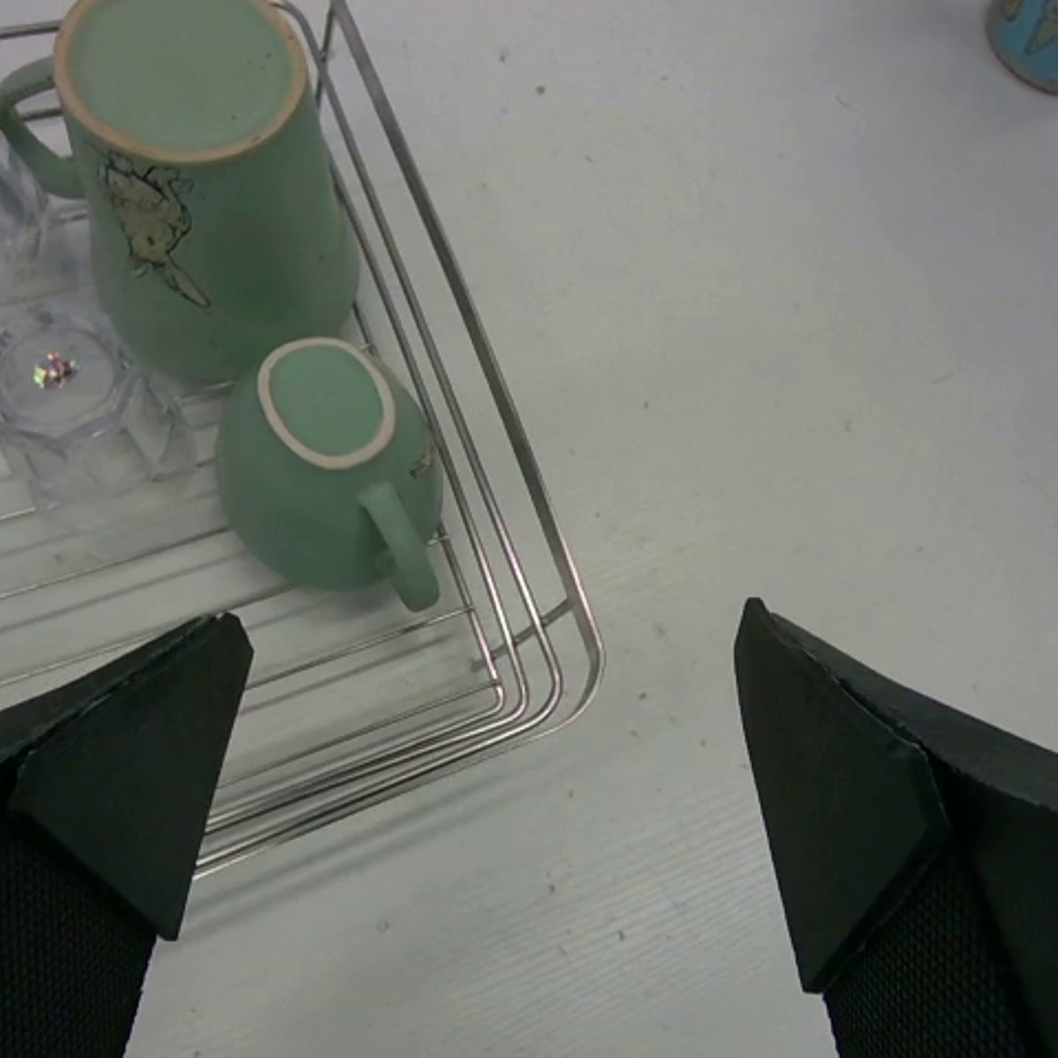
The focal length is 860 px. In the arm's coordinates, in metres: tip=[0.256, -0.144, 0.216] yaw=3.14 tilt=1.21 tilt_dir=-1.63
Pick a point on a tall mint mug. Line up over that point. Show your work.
Tall mint mug: pixel (217, 210)
Where the gripper would land: (419, 782)
Gap right in the image ≈ -0.076 m
Gap up in the image ≈ 0.162 m
Image right, in the arm's axes = (cos(yaw), sin(yaw)) = (cos(3.14), sin(3.14)) = (-1.000, 0.002)
Image up, in the arm's axes = (-sin(yaw), cos(yaw)) = (-0.002, -1.000)
Move = gap right · image right + gap up · image up = -0.076 · (-1.000, 0.002) + 0.162 · (-0.002, -1.000) = (0.076, -0.162) m
Target = tip + move = (0.256, -0.144) + (0.076, -0.162) = (0.332, -0.306) m
Length of the move = √(0.076² + (-0.162)²) = 0.179 m
Lined up already (within 0.02 m)? 0.179 ≥ 0.02, so no
